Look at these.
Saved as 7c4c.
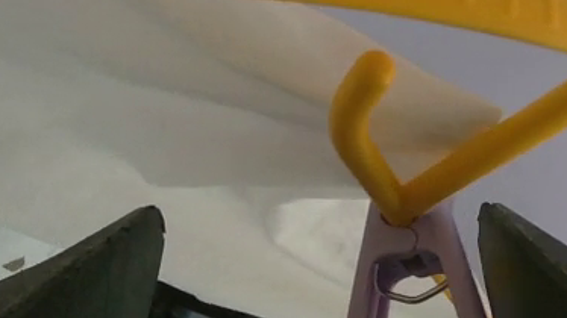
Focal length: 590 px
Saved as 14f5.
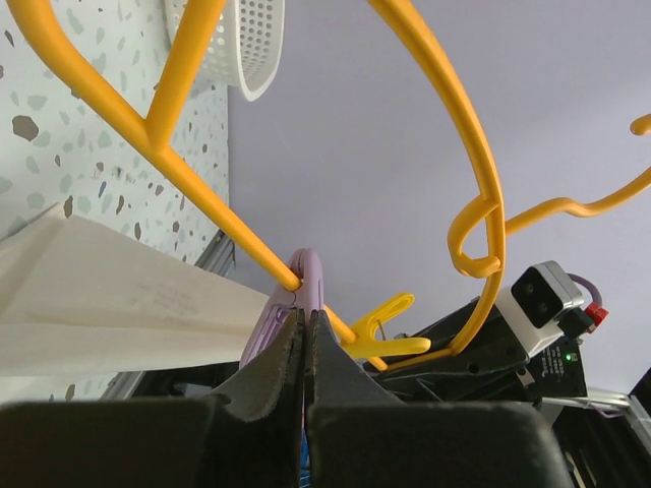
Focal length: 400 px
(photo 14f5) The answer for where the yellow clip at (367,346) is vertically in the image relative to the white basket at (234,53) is down.
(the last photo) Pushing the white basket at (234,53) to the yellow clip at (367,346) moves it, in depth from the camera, closer
